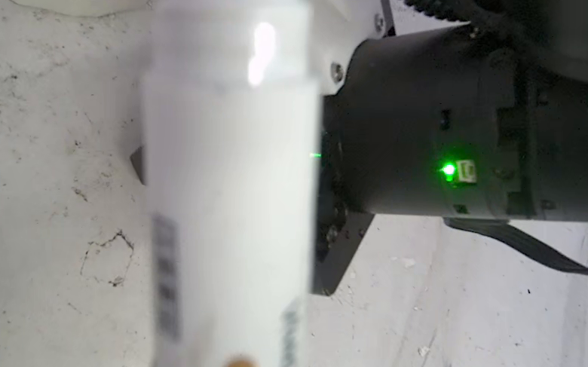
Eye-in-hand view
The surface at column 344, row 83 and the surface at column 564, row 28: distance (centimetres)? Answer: 6.8cm
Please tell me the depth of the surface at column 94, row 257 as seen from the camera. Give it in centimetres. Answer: 21.3cm
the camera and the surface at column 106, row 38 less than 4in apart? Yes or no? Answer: no
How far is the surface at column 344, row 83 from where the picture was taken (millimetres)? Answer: 166mm
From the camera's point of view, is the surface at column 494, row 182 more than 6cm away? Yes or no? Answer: yes
